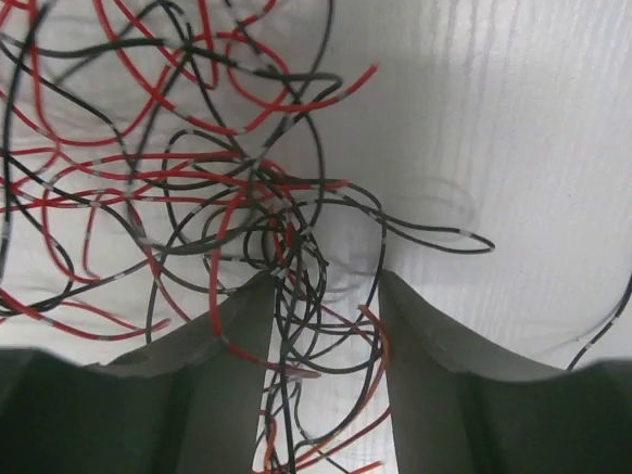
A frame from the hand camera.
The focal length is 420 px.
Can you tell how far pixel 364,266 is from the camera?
14.8 centimeters
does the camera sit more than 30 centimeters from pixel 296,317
No
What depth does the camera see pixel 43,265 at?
16.2 centimeters
